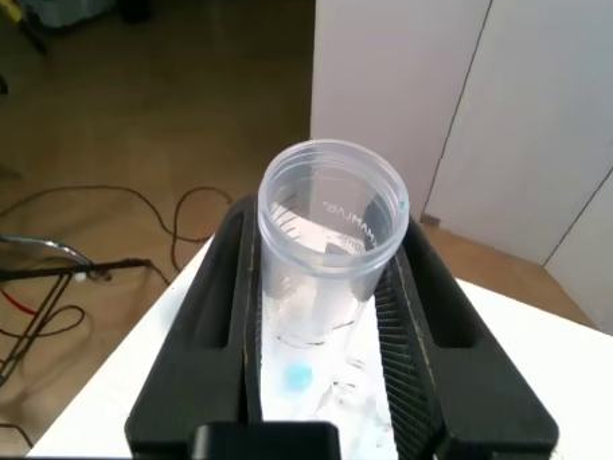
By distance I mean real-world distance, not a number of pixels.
Query: how far the spot at pixel (340,289) from the spot at pixel (143,123)
Result: Looks like 7.1 ft.
Query: how far the spot at pixel (202,355) from the spot at pixel (4,47)
Result: Looks like 10.7 ft.
Query: how far the spot at pixel (160,22) from the spot at pixel (472,120)
Result: Looks like 7.8 ft.
Query: Depth to the spot at pixel (472,120), please.
Result: Estimated at 4.0 ft.
Query: The spot at pixel (127,46): how much farther than the spot at pixel (340,289)?
Result: The spot at pixel (127,46) sits 8.0 ft further back.
Query: Would you say the spot at pixel (160,22) or the spot at pixel (202,355) is farther from the camera?
Result: The spot at pixel (160,22) is farther.
Query: Could you estimate how far the spot at pixel (4,47) is from the camera?
Result: About 8.2 ft.
